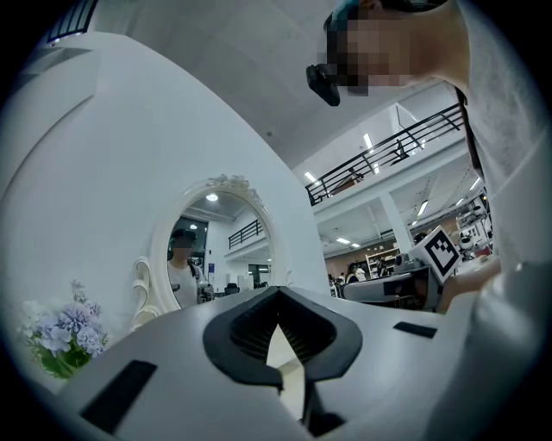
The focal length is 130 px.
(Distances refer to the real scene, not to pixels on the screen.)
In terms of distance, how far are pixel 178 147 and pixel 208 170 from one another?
18.7cm

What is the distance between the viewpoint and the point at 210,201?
0.518 m

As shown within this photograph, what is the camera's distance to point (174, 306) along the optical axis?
10.55 inches

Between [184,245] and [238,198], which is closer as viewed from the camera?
[184,245]

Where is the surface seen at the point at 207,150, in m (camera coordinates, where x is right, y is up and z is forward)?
(-0.362, 0.378, 0.590)

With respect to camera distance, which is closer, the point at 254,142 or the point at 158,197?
the point at 158,197

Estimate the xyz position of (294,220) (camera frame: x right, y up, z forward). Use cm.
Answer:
(12.9, 0.4, 89.1)

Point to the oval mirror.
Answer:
(221, 245)

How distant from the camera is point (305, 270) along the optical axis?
747mm

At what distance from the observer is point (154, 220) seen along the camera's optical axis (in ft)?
1.059

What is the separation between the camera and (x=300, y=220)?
3.155 ft

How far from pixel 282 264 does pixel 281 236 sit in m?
0.152

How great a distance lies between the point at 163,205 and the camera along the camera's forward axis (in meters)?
0.359

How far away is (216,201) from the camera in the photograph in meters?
0.541

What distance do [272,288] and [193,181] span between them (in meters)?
0.554

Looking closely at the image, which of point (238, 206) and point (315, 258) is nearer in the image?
point (238, 206)

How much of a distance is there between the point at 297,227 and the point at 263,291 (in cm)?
79.2

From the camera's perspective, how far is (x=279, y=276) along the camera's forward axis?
0.596 meters
